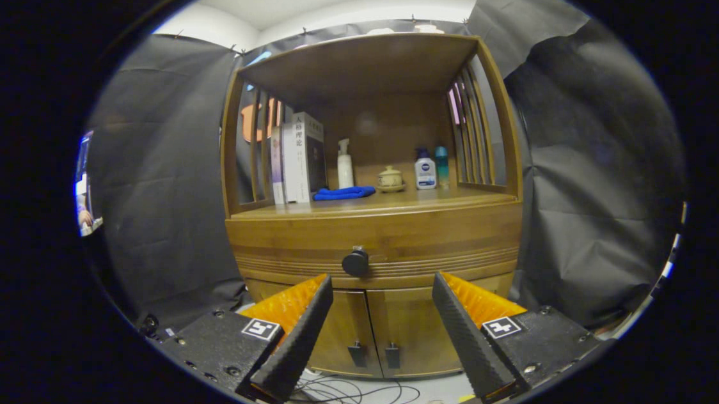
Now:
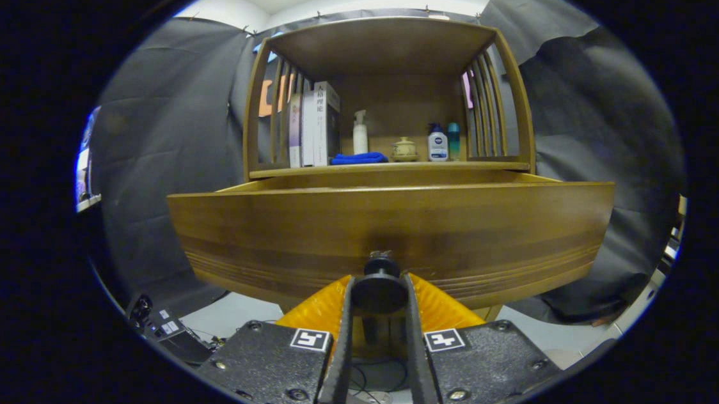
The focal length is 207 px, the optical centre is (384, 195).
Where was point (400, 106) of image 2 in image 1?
[385, 131]
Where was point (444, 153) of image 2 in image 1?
[432, 180]
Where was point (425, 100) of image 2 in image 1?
[410, 123]
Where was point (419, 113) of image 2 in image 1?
[405, 137]
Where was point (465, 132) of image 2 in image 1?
[454, 154]
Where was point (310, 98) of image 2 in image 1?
[289, 131]
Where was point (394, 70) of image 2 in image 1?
[375, 93]
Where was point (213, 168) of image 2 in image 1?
[210, 194]
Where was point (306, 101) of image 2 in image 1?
[285, 134]
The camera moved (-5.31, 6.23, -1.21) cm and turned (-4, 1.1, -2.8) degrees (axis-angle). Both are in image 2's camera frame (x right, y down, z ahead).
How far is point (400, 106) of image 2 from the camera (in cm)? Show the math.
In image 1: (385, 131)
Lens distortion: too large to triangulate
Depth: about 63.4 cm
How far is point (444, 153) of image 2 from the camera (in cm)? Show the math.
In image 1: (432, 180)
Lens distortion: too large to triangulate
Depth: about 62.1 cm
